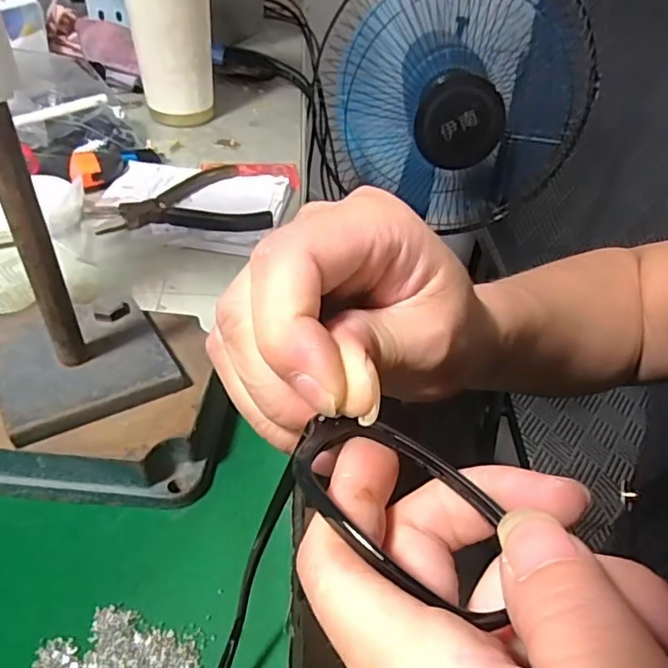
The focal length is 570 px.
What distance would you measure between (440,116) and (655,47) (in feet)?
1.85

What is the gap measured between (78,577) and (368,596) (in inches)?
7.69

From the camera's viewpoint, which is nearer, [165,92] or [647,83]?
[165,92]

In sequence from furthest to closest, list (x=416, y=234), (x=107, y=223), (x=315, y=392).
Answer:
(x=107, y=223)
(x=416, y=234)
(x=315, y=392)

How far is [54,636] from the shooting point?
226 millimetres

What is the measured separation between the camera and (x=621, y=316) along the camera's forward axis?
30.7 centimetres

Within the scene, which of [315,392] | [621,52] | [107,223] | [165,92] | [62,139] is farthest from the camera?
[621,52]

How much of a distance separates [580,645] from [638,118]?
112.2 cm

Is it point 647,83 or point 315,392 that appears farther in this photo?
point 647,83

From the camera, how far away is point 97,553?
0.836ft

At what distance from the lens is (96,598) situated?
239mm

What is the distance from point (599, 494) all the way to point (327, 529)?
0.76 m

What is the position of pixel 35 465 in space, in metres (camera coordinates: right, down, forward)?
(-0.138, 0.061, 0.263)

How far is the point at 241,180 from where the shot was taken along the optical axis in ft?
1.66

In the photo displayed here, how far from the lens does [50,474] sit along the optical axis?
0.876ft

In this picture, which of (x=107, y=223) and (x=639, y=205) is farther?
(x=639, y=205)

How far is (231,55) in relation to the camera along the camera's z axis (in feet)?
2.27

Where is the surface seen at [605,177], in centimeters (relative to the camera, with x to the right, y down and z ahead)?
(49.5, -28.0, 104.2)

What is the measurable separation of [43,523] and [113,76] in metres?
0.53

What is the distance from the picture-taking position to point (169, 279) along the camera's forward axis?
16.16 inches

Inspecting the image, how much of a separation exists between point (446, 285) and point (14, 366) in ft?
0.73

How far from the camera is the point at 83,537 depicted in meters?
0.26

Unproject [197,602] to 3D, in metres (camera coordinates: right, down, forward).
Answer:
(-0.059, 0.117, 0.240)
